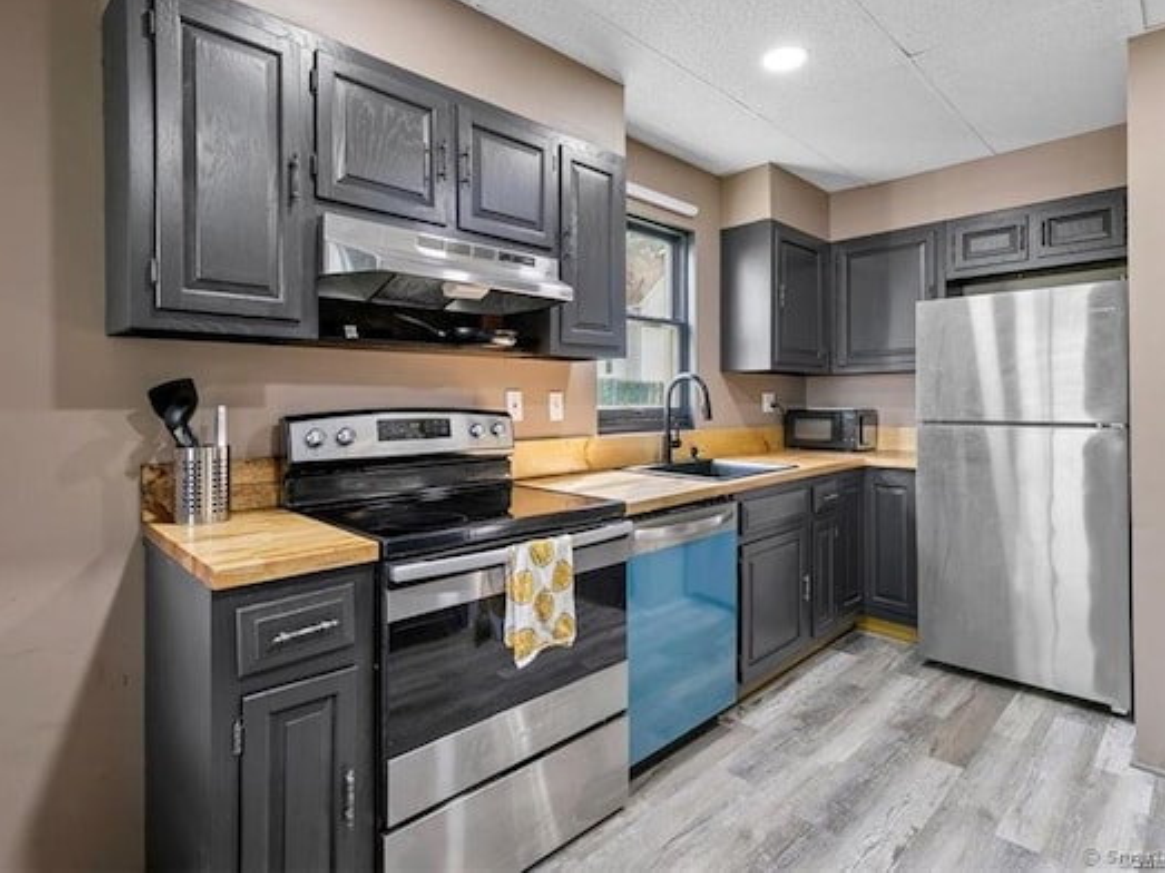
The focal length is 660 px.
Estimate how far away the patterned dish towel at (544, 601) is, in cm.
172.3
